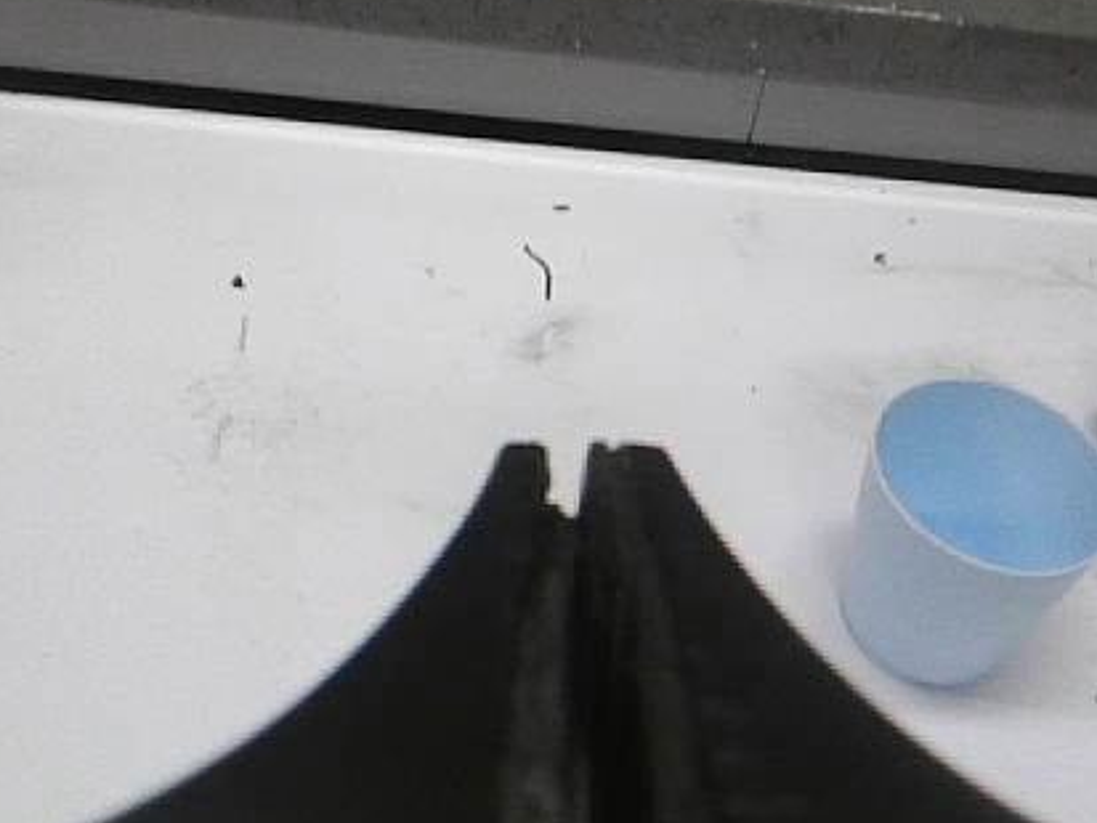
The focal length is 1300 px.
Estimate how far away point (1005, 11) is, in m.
0.582
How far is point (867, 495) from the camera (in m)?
0.410
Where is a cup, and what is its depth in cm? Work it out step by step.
Pixel: (986, 505)
Opposite edges: (853, 633), (1053, 413)
Span in pixels = √((1053 - 853)² + (633 - 413)²) = 297 px
Actual span ≈ 9.9 cm
Distance = focal length × actual span / span in pixels = 1300 × 9.9 / 297 = 43.3 cm
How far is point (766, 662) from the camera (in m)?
0.083
